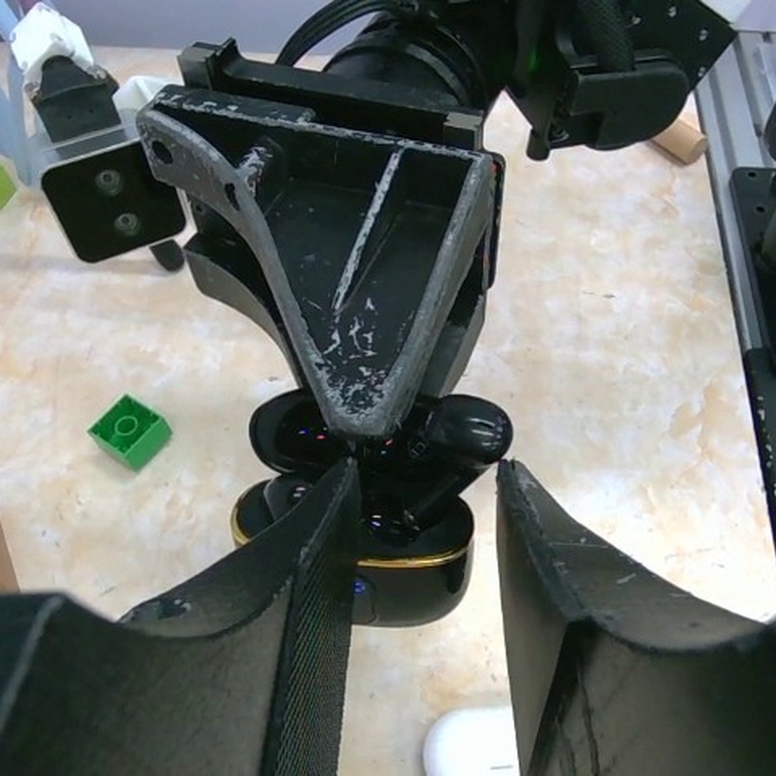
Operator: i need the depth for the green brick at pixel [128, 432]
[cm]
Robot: 41.8
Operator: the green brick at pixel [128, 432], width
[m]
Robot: 0.038
